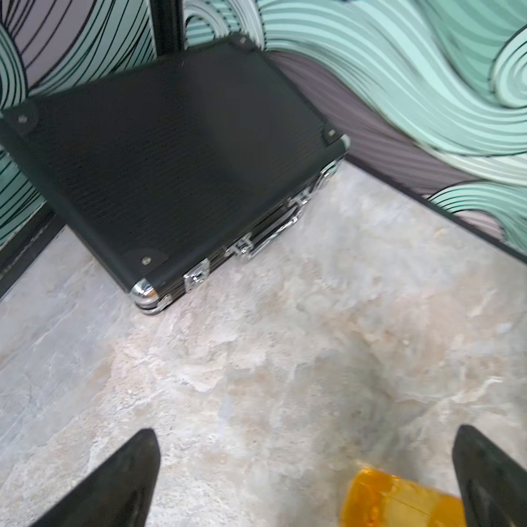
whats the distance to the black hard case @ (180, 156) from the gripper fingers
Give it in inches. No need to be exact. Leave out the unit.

11

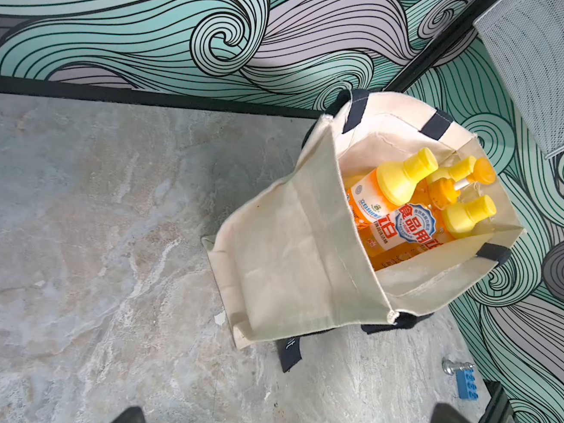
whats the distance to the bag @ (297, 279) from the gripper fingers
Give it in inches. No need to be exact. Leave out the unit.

7

